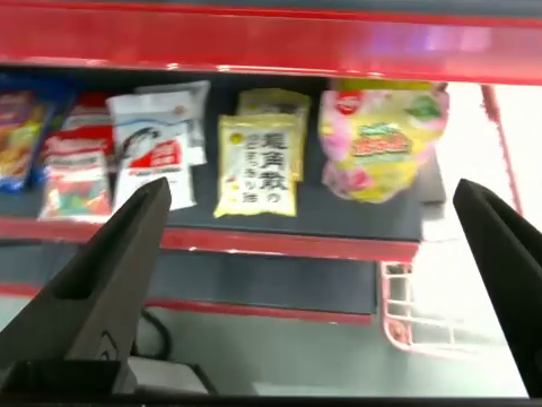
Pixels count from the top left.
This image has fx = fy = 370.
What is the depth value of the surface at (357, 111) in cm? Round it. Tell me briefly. About 48 centimetres from the camera.
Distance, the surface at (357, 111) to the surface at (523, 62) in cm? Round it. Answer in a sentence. I get 27 centimetres.
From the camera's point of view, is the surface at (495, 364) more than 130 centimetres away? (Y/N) N
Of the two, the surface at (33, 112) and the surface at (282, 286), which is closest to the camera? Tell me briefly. The surface at (33, 112), I think.
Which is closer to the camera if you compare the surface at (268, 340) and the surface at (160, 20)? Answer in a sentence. The surface at (160, 20) is nearer the lens.
